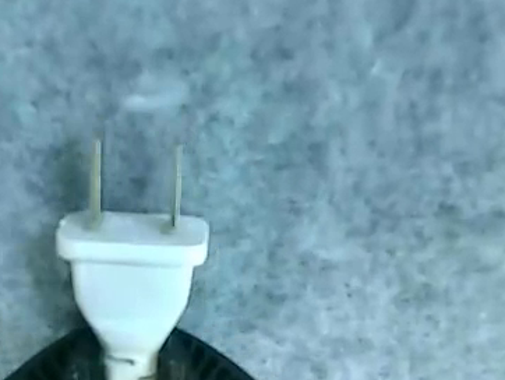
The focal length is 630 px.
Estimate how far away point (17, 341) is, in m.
0.133
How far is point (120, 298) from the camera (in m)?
0.110
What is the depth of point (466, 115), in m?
0.117
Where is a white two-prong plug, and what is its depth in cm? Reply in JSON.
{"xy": [133, 261], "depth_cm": 10.9}
